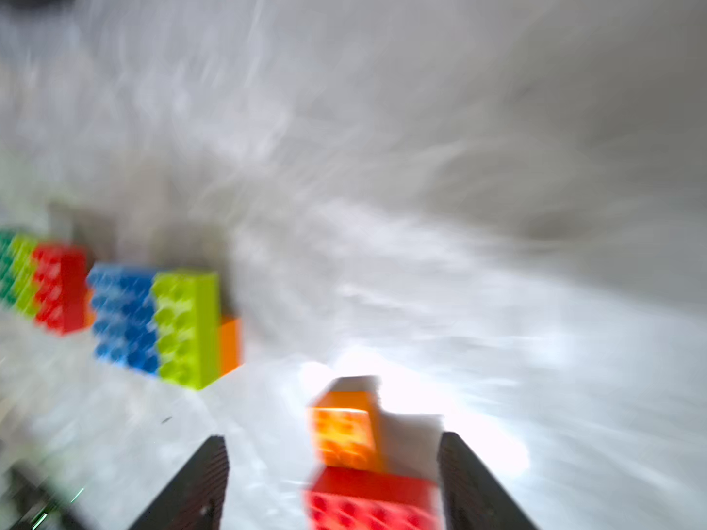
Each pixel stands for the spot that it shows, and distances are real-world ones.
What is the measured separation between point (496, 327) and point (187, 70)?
0.233 metres

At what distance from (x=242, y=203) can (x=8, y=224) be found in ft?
1.034

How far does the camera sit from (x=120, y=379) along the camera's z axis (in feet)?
0.903

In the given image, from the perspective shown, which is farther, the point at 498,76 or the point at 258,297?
the point at 258,297

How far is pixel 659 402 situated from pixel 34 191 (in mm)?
468

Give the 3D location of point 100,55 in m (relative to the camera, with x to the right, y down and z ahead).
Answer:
(-0.193, -0.149, 0.233)

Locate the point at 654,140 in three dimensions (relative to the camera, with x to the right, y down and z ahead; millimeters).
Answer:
(112, -43, 134)

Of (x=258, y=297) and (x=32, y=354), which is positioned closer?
(x=258, y=297)

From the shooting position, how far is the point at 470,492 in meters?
0.080

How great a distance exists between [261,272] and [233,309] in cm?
3.5

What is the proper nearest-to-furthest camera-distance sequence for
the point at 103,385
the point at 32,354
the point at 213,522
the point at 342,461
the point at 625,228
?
the point at 213,522, the point at 625,228, the point at 342,461, the point at 103,385, the point at 32,354

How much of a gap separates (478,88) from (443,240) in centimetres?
6.4

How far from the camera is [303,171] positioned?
186mm

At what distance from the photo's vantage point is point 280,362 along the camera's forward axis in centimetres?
20.9

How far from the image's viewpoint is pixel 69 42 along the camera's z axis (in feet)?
0.799

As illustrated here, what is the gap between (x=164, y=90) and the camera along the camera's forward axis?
21.5 cm

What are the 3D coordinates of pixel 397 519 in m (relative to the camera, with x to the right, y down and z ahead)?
(0.019, 0.107, 0.149)

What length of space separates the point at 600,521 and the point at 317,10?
0.874ft

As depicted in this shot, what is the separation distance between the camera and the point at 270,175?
0.194 m

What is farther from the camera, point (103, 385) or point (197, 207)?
point (103, 385)

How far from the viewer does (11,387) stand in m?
0.358

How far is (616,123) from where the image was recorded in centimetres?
13.7

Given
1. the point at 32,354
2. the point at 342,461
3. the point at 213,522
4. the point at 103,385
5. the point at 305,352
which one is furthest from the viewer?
the point at 32,354
